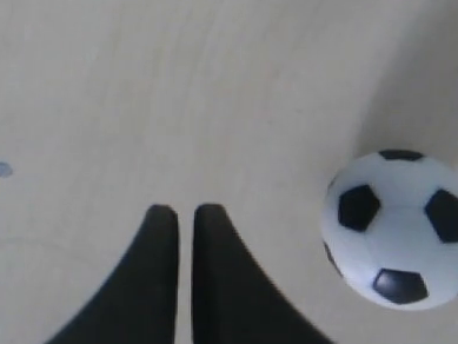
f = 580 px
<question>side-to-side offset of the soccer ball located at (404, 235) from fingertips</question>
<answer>Right: 4.4 cm</answer>
